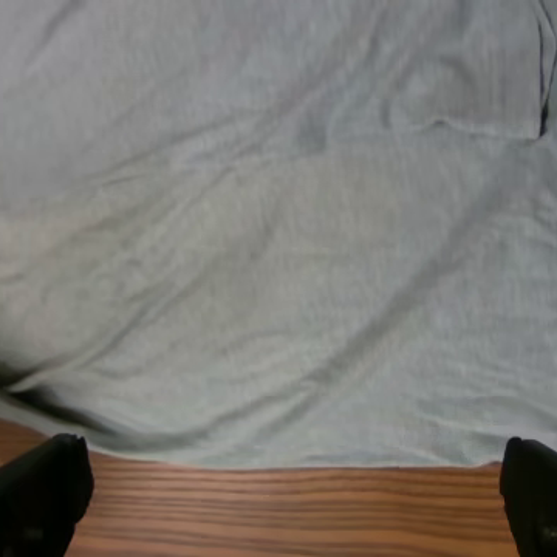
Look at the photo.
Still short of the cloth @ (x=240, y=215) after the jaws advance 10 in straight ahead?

no

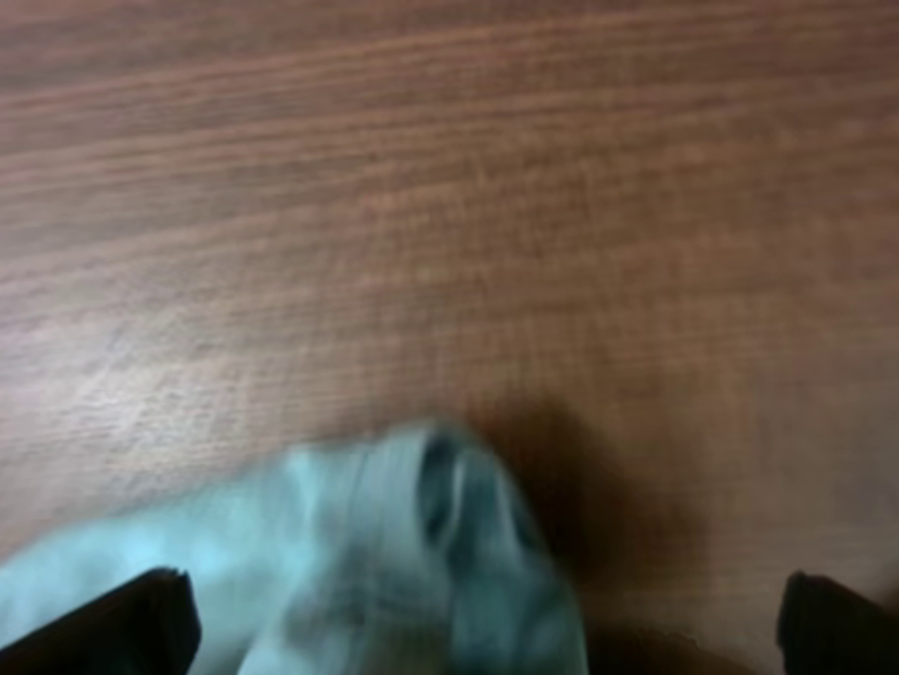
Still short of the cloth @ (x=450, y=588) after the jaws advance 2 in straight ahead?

no

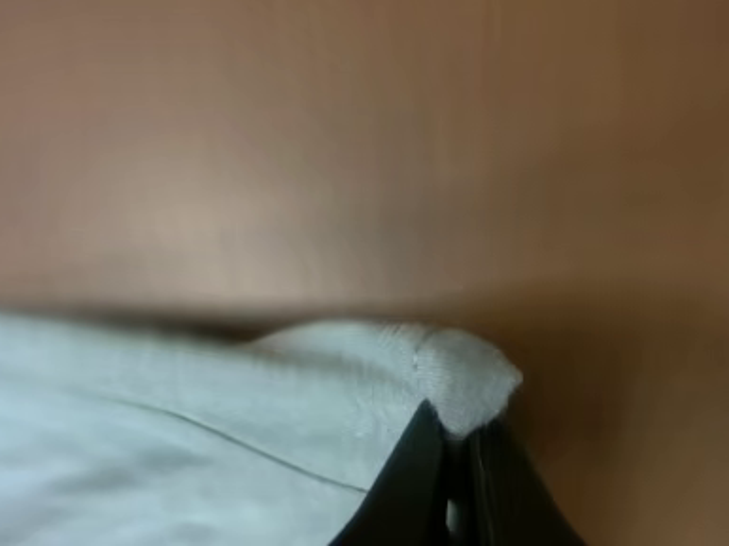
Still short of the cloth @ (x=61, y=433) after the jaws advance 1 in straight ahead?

yes

